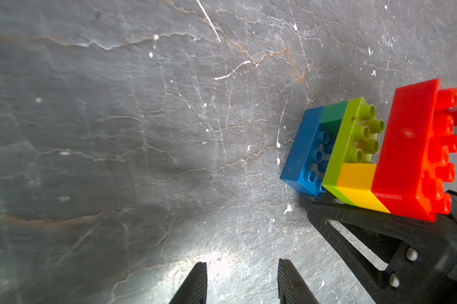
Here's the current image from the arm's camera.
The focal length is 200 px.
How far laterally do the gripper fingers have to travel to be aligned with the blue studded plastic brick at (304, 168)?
right 1.8 inches
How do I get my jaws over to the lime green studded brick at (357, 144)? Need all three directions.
right 3.1 inches, up 1.6 inches, forward 2.4 inches
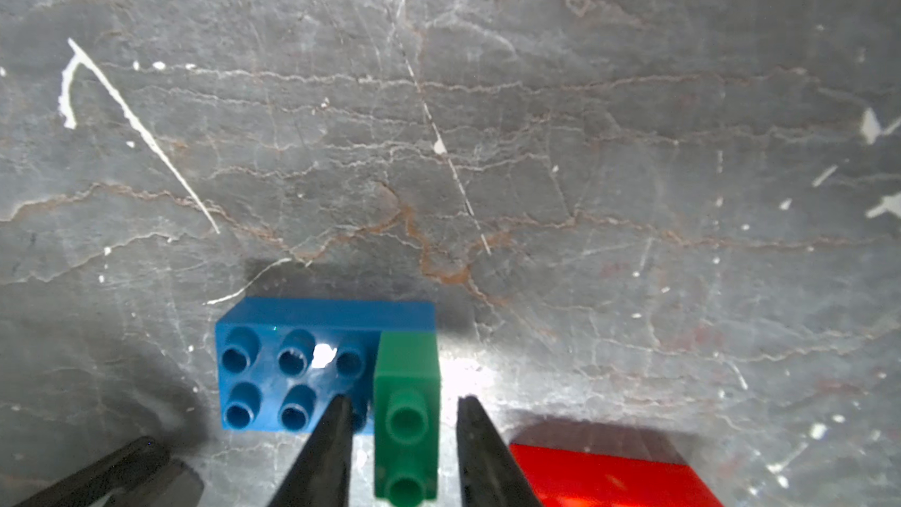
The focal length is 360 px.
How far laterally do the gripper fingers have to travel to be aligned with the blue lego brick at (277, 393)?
left 1.5 inches
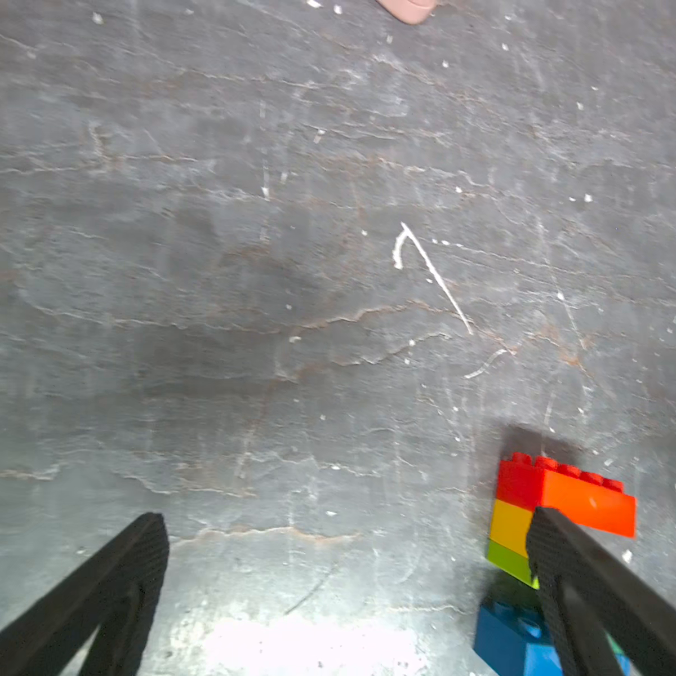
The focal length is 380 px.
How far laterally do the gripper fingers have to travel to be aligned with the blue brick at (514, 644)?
right 2.9 inches
